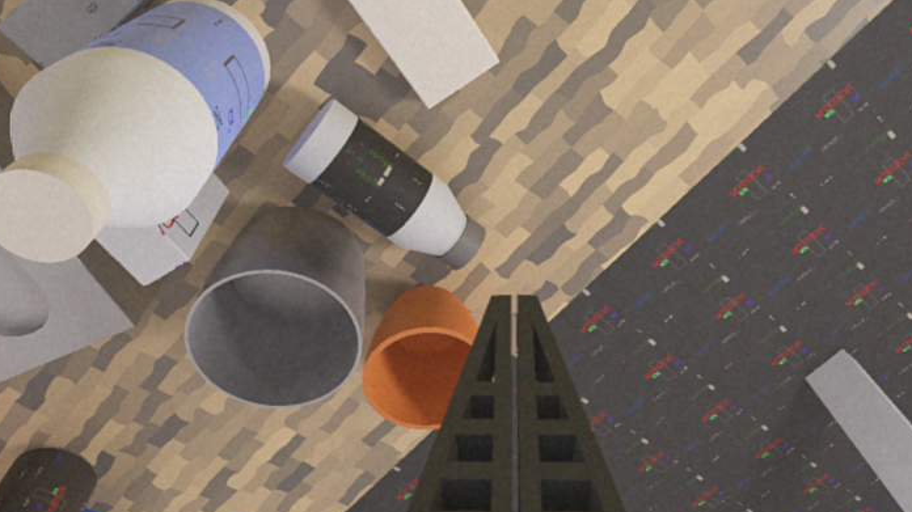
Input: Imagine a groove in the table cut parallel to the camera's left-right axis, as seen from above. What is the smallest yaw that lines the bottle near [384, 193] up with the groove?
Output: about 40 deg
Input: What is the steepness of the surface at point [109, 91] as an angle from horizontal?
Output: about 61 deg
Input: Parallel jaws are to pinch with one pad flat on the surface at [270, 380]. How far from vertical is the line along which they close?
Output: about 88 deg
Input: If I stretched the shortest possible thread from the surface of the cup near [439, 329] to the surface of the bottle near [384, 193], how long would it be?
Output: about 2.1 cm
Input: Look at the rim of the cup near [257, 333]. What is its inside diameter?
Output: about 8.2 cm
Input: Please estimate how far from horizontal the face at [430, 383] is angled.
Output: about 77 deg
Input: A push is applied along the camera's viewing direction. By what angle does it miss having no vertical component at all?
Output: about 60 deg
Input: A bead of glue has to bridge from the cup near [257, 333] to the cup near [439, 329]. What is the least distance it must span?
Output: about 0.7 cm
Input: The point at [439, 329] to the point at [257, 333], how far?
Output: about 11.4 cm
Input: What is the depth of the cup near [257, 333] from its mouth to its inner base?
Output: about 7.0 cm
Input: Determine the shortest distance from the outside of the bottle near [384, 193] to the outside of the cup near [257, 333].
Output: about 1.8 cm
